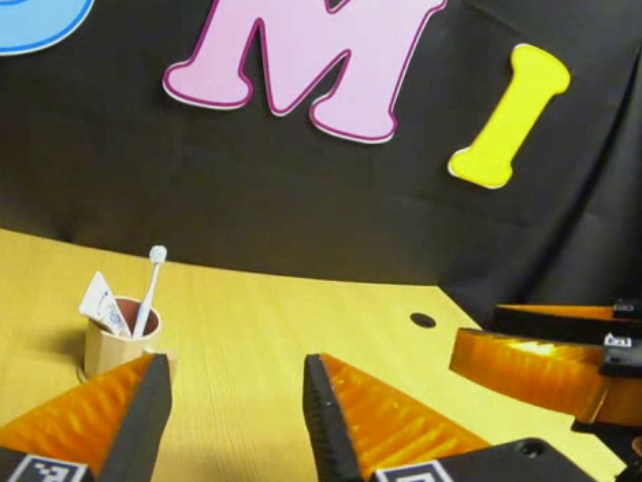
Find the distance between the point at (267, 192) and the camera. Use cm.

67.1

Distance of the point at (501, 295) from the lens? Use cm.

108.8

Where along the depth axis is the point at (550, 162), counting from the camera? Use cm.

83.6

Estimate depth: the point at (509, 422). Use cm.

60.1

